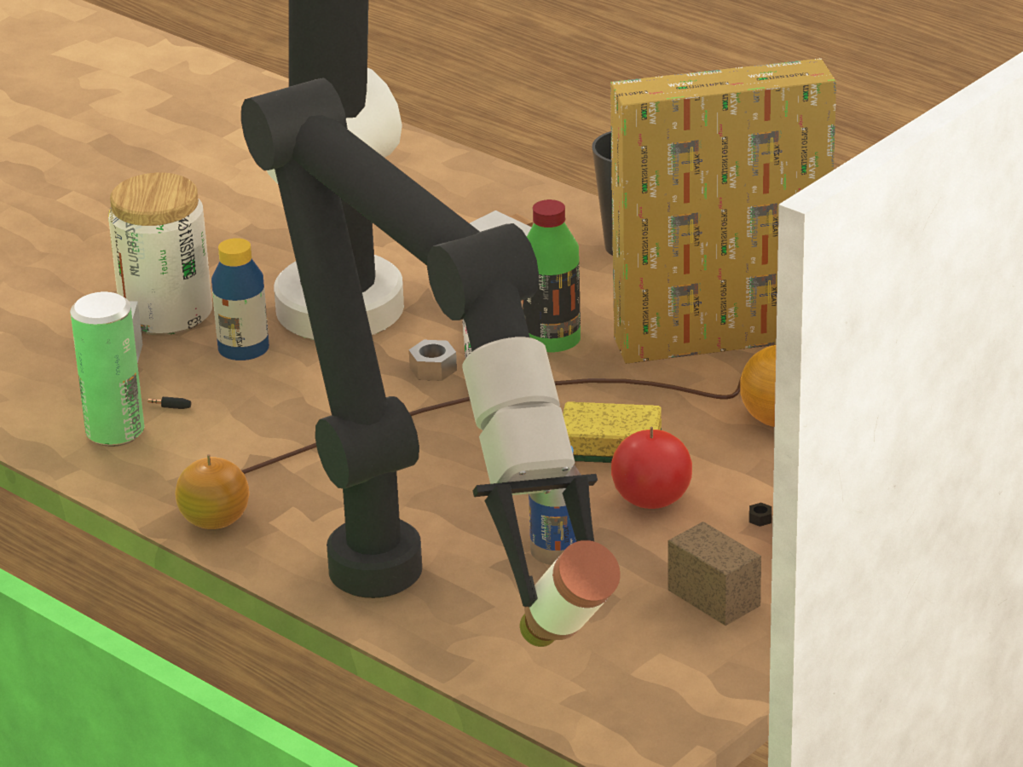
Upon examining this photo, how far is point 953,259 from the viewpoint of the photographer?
2036 mm

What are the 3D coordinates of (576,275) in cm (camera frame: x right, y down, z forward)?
(6.0, -10.0, 277.3)

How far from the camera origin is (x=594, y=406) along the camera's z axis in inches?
104.91

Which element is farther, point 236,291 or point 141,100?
point 141,100

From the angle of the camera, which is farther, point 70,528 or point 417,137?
point 70,528

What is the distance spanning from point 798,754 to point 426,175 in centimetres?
114.8

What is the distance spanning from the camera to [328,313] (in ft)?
7.838

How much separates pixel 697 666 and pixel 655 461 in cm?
22.2

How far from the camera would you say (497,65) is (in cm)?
496.6

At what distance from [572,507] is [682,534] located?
0.810 ft

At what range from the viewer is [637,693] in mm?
2357

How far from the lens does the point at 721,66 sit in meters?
4.937

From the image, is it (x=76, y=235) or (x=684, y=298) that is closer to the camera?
(x=684, y=298)

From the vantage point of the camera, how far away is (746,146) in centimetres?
268.1

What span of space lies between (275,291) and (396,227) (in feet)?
1.851

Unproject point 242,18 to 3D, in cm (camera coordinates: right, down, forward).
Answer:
(-46.2, -62.8, 515.2)

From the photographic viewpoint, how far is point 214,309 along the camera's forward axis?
2795 millimetres
